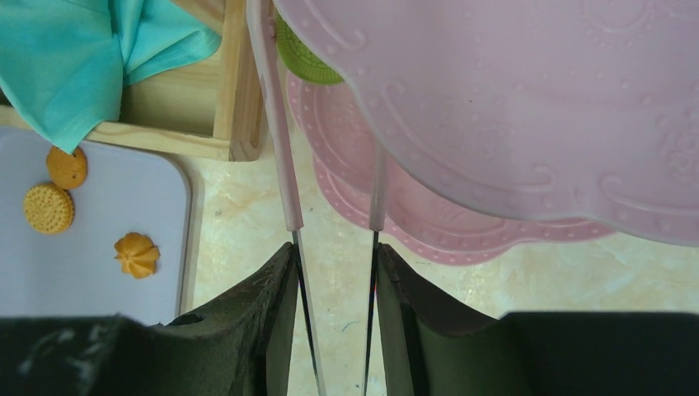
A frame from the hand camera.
[request] how far do I still have to push forward to be even with the teal cloth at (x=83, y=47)
Give it in m. Round it.
[reply] 0.19 m.
[request] How far left/right must the TCP travel to sit in line with the teal cloth in m? Round it.
[reply] Left 0.21 m.
